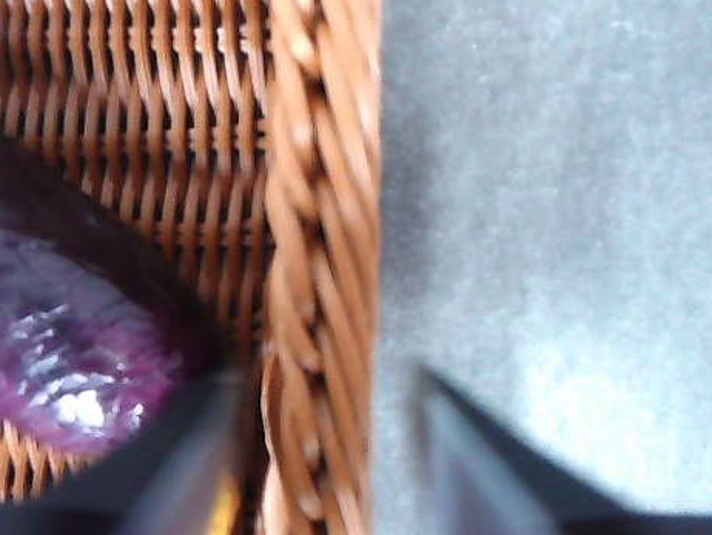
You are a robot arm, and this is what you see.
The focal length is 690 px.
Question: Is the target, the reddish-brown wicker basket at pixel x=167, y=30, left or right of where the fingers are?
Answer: left

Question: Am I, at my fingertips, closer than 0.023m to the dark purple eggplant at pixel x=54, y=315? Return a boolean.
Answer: false

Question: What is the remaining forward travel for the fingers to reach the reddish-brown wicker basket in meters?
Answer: 0.047

